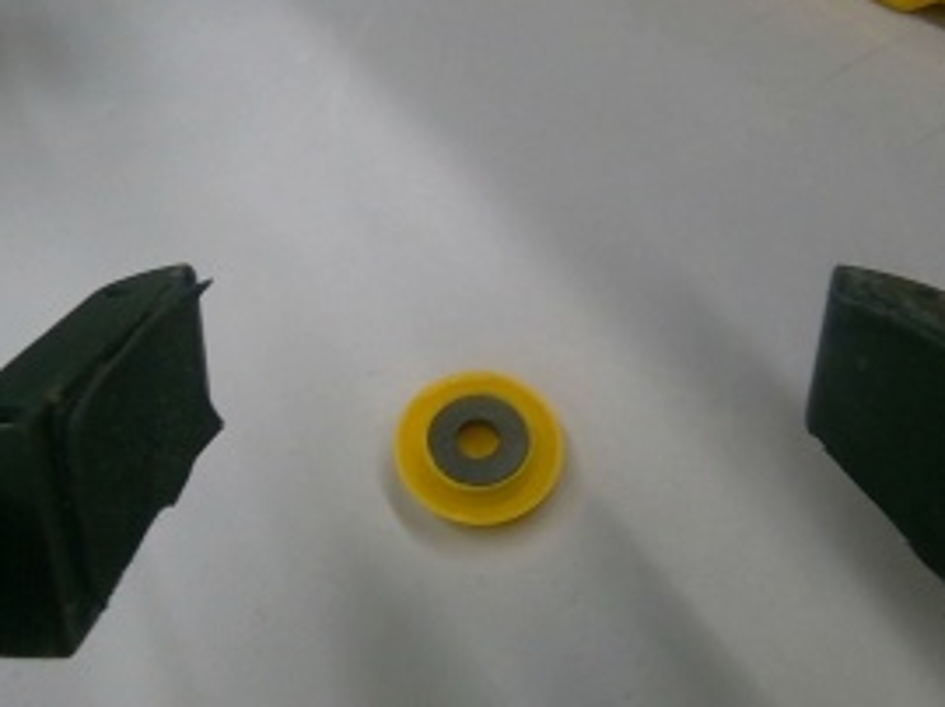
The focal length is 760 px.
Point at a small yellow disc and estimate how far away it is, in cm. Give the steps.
Position in the image: (477, 435)
Endpoints: (397, 448), (561, 448)
Apparent size = 561 - 397 = 164 px
True size ~ 2.9 cm
Distance from the camera = focal length * true size / apparent size = 760 * 2.9 / 164 = 13.4 cm
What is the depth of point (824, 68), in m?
0.206
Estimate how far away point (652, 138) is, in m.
0.191
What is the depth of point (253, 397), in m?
0.149
